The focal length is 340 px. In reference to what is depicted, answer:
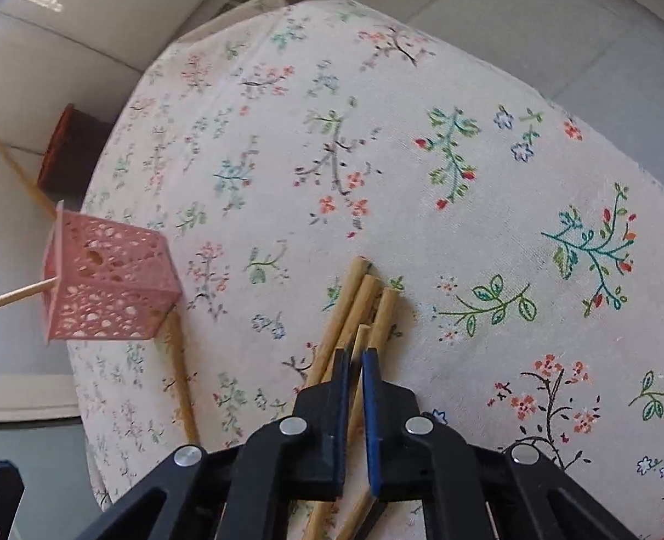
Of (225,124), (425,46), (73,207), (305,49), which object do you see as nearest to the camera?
(425,46)

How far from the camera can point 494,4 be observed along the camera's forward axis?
386mm

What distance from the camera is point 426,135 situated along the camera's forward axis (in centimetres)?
15.4

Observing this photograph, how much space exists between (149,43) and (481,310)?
1.154m

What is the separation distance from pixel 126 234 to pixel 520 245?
0.865ft

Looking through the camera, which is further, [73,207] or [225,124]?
[73,207]

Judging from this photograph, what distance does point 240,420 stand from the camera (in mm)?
197

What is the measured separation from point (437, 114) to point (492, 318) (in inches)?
4.04

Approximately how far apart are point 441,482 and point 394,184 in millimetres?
135

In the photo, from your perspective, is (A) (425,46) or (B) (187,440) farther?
(B) (187,440)

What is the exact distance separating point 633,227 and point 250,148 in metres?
0.227

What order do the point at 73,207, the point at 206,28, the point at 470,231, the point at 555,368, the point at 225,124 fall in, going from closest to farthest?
the point at 555,368 < the point at 470,231 < the point at 225,124 < the point at 206,28 < the point at 73,207

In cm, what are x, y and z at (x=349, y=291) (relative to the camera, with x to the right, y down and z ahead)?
(0.8, 1.0, 16.0)

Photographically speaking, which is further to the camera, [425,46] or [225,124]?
[225,124]

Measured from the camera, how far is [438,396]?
0.451 feet

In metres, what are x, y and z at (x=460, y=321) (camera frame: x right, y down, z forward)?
(0.055, 0.022, 0.137)

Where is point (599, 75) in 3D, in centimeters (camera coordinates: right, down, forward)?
(36.5, -27.8, 30.0)

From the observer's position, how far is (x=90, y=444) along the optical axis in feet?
1.185

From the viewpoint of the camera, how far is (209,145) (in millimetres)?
248

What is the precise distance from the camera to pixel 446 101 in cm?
15.0

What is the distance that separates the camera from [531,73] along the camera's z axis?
356 millimetres

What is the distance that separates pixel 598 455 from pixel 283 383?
6.54 inches

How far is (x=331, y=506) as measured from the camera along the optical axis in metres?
0.157
